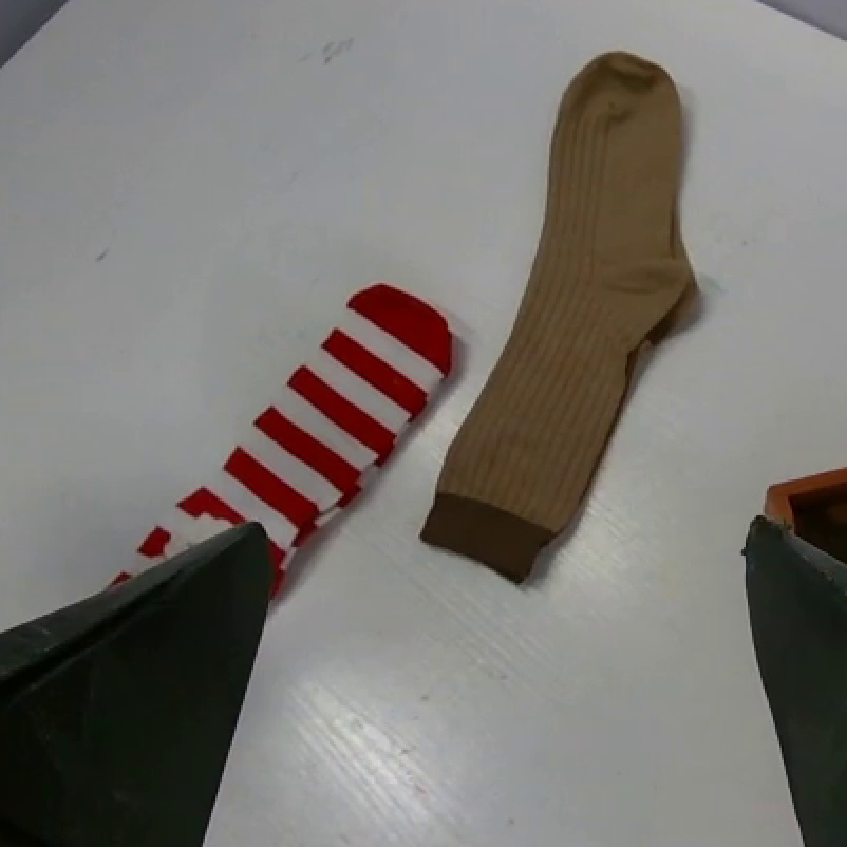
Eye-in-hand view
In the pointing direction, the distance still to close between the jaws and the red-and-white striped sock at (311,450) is 0.214 metres.
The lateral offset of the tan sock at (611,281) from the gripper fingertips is 0.047 metres right.
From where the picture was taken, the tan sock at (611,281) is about 0.462 metres away.
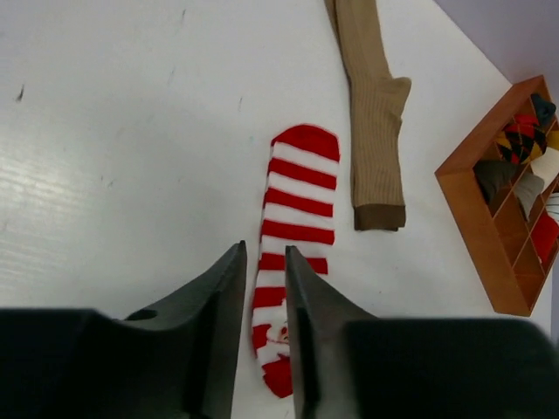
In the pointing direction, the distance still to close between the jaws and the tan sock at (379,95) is 0.287 metres.
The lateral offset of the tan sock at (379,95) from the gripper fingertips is 0.123 metres right.
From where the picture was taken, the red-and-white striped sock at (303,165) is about 0.337 metres away.
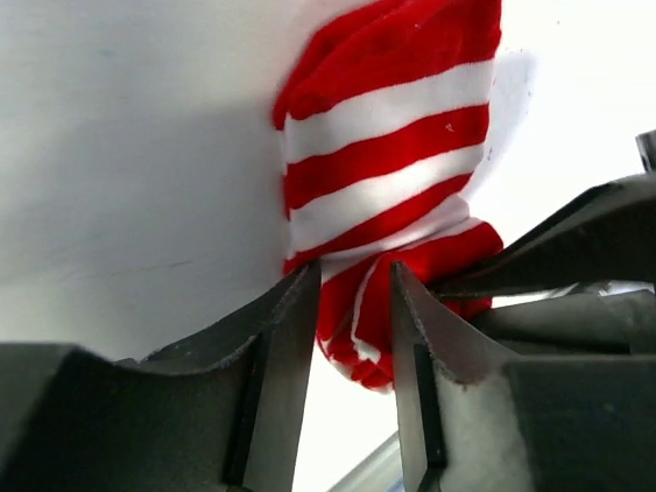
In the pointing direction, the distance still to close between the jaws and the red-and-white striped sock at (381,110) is 0.025 metres.
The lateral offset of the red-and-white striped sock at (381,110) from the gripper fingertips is 0.010 metres right.
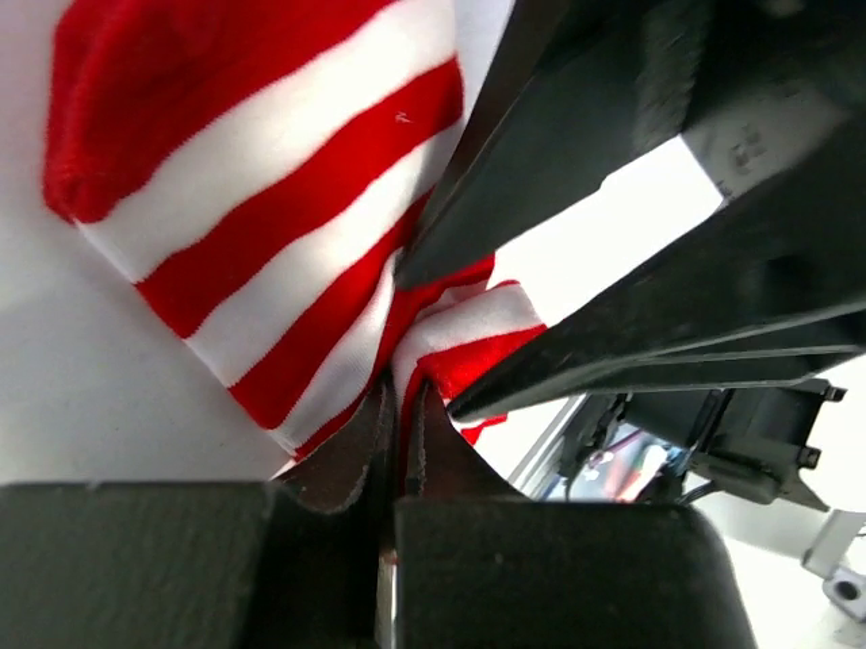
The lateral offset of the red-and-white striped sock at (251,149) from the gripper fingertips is 0.024 metres left.
